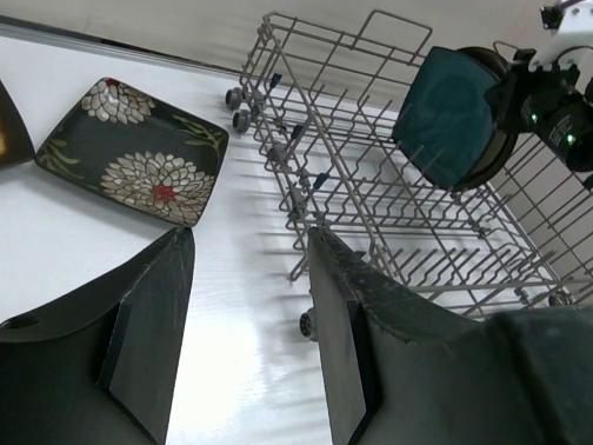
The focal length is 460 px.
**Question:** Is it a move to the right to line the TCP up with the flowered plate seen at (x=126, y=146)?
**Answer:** No

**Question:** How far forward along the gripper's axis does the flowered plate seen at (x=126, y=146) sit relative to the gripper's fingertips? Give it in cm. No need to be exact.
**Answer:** 31cm

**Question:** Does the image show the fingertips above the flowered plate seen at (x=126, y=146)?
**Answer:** No

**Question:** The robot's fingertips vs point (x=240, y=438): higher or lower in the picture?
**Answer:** Higher

